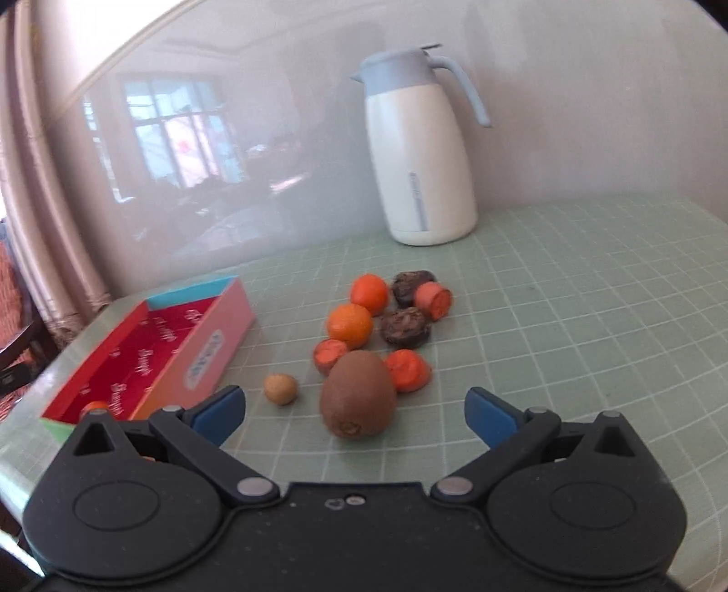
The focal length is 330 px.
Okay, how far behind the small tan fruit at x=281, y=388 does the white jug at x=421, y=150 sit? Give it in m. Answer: roughly 0.132 m
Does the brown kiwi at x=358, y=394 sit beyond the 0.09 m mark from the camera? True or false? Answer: true
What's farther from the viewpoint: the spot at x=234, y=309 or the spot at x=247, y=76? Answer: the spot at x=247, y=76
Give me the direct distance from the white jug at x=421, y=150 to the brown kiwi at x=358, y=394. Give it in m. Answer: roughly 0.315 m
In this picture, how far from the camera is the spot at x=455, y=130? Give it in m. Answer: roughly 0.376 m
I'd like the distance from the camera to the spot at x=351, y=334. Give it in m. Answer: roughly 0.276 m
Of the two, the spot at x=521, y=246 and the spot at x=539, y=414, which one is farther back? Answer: the spot at x=521, y=246
